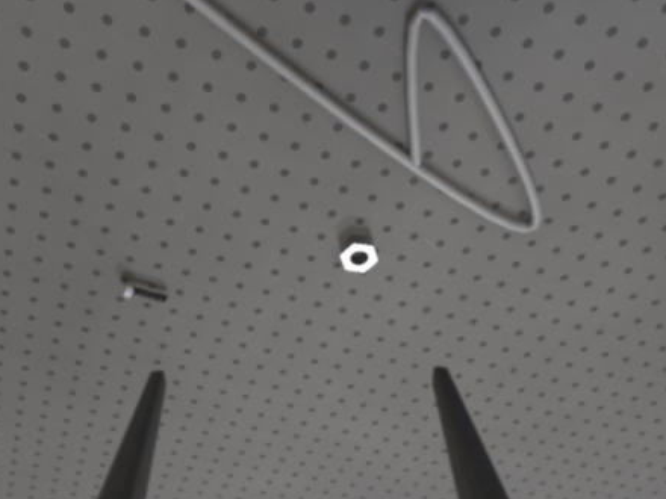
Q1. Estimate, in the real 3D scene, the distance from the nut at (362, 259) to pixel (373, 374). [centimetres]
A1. Approximately 9.4cm.

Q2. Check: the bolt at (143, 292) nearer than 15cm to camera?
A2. no

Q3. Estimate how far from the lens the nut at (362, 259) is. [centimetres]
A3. 30.6cm.

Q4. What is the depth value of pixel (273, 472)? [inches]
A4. Close to 16.8in.

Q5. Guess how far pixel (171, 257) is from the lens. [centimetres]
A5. Looks like 30.1cm.

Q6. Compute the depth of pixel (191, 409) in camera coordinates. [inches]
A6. 14.8in, roughly.

